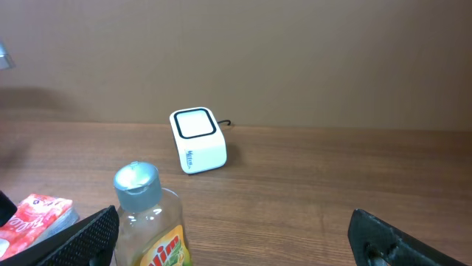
A curtain drawn across the picture starting from the right side would cover which first, the bottle seen at (151, 243) or the red plastic packet seen at (40, 210)?

The bottle

If the bottle seen at (151, 243) slides right in the image, does the sideways gap between it and the red plastic packet seen at (40, 210) get smaller?

No

